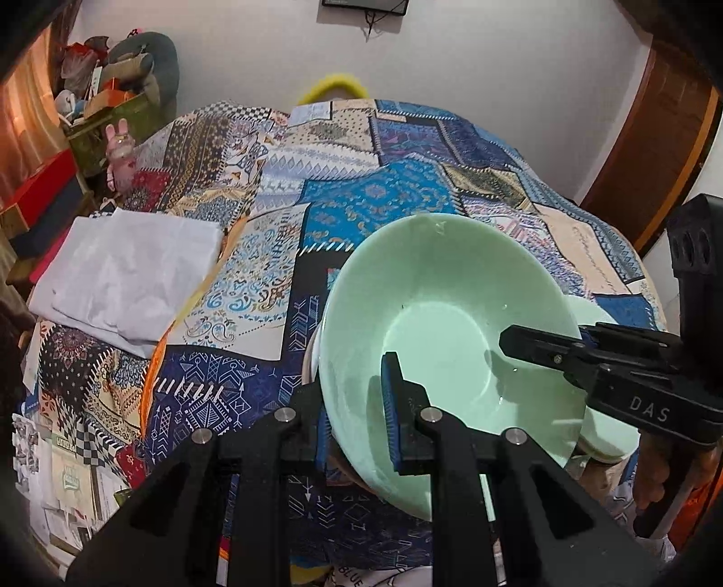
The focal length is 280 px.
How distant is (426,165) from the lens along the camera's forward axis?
0.462 m

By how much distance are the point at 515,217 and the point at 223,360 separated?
44.1cm

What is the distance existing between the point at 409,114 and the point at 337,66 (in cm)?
77.4

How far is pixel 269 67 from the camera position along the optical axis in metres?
1.009

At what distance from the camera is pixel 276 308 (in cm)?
24.8

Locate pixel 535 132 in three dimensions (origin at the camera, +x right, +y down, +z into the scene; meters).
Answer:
(1.193, -1.100, 1.408)

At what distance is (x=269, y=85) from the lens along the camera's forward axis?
43.06 inches

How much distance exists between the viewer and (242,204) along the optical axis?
53.5 centimetres

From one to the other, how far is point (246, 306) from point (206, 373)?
3.25 inches

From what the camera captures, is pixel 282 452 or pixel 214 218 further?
pixel 214 218

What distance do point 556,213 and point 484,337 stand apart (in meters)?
0.558

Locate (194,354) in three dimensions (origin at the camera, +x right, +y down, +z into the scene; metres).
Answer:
(-0.140, 0.053, 0.197)

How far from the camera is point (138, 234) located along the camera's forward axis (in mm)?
401

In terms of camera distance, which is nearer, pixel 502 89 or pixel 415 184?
pixel 415 184

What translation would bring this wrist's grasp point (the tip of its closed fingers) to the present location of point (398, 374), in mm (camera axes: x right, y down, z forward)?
(14, -3, -29)

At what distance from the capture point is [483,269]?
0.155 m

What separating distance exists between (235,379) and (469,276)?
0.589 ft

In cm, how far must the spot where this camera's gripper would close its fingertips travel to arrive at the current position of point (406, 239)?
6.6

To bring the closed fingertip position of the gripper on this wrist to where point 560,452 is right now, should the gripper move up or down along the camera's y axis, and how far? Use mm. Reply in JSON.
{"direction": "down", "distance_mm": 47}

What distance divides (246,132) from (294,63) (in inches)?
30.68

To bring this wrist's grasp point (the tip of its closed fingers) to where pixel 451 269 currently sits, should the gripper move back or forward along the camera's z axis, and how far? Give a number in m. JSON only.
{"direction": "forward", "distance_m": 0.027}

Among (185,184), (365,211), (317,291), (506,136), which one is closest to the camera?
(317,291)

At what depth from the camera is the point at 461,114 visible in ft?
4.392

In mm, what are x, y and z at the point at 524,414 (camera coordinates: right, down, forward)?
(94, 71, 129)

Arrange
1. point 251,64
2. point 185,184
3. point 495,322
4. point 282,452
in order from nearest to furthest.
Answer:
1. point 282,452
2. point 495,322
3. point 185,184
4. point 251,64

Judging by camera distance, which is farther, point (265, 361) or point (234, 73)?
point (234, 73)

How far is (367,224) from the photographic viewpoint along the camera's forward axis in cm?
32.8
